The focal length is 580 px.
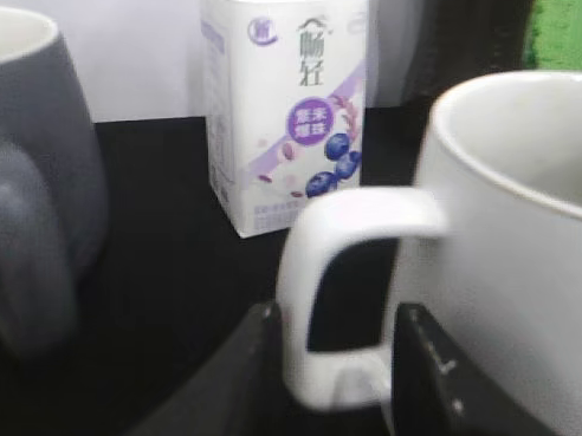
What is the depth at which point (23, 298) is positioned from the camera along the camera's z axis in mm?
140

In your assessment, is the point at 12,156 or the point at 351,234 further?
the point at 12,156

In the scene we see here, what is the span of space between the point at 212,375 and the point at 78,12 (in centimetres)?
25.7

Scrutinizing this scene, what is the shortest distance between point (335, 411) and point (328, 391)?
0.02 meters

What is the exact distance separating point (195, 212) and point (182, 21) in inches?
4.58

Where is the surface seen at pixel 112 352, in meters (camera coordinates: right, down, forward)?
(-0.052, 0.039, 0.177)

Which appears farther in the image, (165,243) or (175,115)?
(175,115)

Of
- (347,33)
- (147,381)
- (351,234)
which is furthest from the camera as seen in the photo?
(347,33)

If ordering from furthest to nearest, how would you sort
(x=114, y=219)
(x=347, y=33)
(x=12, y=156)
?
(x=114, y=219), (x=347, y=33), (x=12, y=156)

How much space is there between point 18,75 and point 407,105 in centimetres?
19.6

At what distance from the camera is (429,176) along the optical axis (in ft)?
0.40

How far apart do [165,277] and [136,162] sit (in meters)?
0.09

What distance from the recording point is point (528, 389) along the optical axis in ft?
0.36

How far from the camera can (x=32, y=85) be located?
0.16m

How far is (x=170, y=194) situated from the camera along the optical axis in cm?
25.5

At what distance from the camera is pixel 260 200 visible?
22.3cm

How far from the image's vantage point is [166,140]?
302 millimetres

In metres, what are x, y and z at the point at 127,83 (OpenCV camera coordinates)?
(-0.086, -0.072, 0.311)

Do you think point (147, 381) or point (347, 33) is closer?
point (147, 381)

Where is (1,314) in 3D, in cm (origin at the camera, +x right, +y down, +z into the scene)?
(-7.2, 2.4, 15.3)

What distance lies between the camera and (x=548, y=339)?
0.337ft

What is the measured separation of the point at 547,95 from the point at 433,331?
0.09 m

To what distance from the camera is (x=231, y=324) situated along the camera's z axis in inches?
7.37
